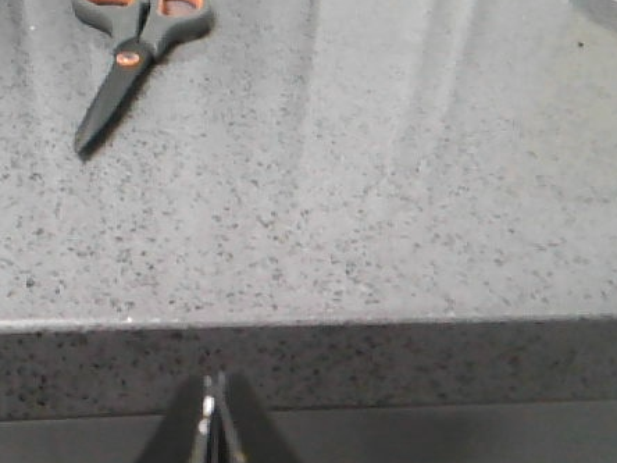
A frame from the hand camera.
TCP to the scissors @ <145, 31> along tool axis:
26.8 cm
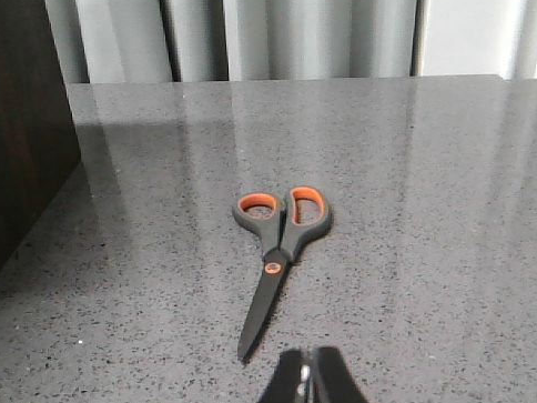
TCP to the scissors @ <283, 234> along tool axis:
28.5 cm
